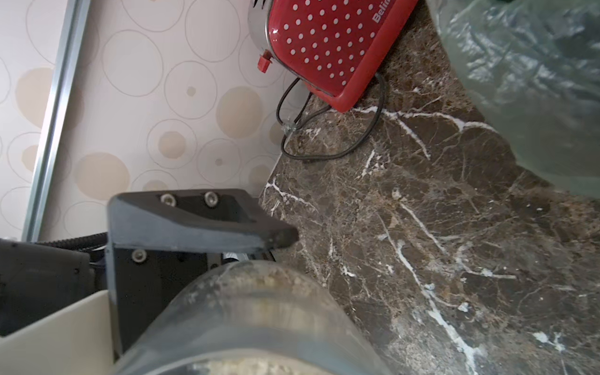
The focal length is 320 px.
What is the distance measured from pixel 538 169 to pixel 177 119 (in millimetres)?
608

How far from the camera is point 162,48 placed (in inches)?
22.22

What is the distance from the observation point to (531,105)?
0.13m

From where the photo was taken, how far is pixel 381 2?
1.578 feet

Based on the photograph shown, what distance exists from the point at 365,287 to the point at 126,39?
54.3 cm

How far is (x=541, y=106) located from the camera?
12.9cm

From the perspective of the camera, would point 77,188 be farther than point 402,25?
Yes

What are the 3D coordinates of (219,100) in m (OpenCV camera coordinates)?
(-0.171, -0.167, 0.652)

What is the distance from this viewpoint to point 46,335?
11.3 cm

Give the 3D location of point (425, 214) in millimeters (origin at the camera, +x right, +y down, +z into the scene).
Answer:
(147, 33, 409)

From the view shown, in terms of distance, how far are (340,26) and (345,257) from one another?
30.5 centimetres

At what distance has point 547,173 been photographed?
0.484ft

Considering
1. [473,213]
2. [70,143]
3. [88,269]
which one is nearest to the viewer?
[88,269]

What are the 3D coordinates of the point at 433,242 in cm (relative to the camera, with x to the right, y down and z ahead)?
(15.0, 6.1, 39.2)

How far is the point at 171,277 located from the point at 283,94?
57.1 cm

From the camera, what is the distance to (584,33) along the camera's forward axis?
0.357 ft

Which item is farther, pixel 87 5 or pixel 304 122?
pixel 304 122

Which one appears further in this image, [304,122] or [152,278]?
[304,122]

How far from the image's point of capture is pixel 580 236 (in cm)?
30.2

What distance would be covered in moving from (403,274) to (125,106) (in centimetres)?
54.6

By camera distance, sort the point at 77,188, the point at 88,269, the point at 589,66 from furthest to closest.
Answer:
the point at 77,188 → the point at 88,269 → the point at 589,66

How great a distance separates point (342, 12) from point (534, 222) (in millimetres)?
329

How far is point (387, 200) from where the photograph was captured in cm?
45.5
